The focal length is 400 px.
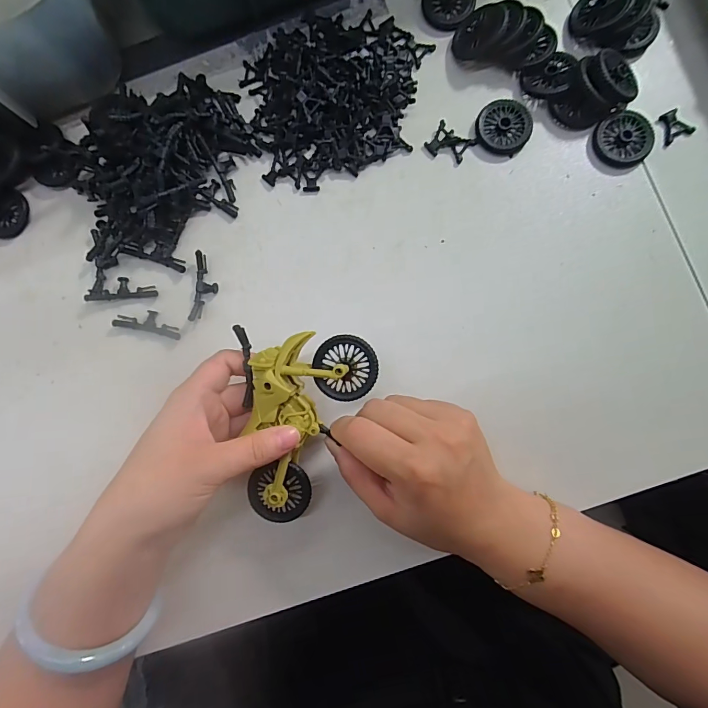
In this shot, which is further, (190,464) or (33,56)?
(33,56)

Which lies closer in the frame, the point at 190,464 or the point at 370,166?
the point at 190,464

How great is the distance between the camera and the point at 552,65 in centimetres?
27.4

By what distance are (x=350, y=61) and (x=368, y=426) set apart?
243mm

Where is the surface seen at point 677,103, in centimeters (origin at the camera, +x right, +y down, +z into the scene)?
(21.8, -16.8, 27.1)

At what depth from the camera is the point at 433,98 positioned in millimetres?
286

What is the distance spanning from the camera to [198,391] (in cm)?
22.3

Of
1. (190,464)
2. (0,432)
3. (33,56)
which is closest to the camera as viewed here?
(190,464)

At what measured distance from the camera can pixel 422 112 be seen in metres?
0.285

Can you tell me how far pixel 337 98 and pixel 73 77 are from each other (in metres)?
0.186

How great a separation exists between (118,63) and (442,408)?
1.109 feet

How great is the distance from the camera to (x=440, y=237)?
0.918 ft

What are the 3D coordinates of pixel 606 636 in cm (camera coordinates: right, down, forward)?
(14.2, 15.9, 22.7)

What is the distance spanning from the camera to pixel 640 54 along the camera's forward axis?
28.0 cm

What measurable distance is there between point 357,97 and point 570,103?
0.470 ft

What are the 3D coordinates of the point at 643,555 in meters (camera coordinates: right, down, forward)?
(0.169, 0.117, 0.235)

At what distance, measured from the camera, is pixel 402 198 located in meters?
0.285

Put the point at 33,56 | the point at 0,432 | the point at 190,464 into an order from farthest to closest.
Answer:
the point at 0,432 > the point at 33,56 > the point at 190,464

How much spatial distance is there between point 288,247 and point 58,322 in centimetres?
17.4

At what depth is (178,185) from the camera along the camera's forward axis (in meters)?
0.274

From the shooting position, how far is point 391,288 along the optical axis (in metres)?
0.279

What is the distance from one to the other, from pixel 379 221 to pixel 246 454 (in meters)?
0.180
